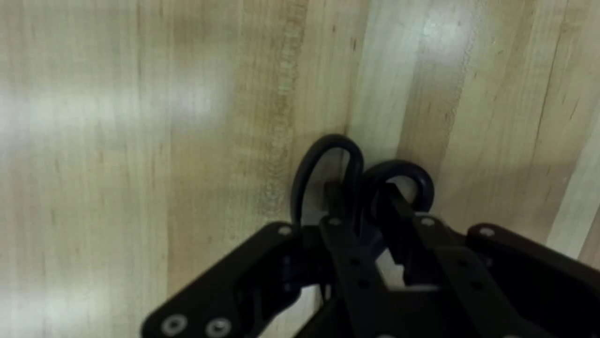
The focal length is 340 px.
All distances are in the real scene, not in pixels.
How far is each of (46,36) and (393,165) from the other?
0.153 m

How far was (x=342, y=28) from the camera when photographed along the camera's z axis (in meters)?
0.148

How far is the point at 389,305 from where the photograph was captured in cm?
7.8

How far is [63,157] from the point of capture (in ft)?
0.477

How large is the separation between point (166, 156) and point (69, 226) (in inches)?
2.15

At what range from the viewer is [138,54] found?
138 millimetres

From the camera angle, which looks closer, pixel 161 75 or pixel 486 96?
pixel 161 75

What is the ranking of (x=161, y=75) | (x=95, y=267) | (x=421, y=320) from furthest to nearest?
(x=95, y=267), (x=161, y=75), (x=421, y=320)

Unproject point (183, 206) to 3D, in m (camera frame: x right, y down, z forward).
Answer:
(-0.055, 0.017, 0.160)

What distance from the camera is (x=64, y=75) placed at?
136mm

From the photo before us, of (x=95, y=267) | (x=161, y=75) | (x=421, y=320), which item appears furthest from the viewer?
(x=95, y=267)

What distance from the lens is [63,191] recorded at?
15.0 centimetres

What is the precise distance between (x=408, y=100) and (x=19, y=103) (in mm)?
165

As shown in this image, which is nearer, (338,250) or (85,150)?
(338,250)

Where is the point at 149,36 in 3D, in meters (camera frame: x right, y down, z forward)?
(-0.060, -0.053, 0.137)

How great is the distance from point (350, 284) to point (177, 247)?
10.7 centimetres

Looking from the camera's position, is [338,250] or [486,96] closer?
[338,250]

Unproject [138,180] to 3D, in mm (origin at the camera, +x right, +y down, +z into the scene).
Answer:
(-72, 5, 153)

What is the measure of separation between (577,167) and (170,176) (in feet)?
0.704

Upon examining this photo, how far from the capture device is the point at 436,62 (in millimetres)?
159

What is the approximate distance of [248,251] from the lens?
0.106 metres

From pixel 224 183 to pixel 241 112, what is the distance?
34 millimetres

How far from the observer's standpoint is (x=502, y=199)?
188 millimetres
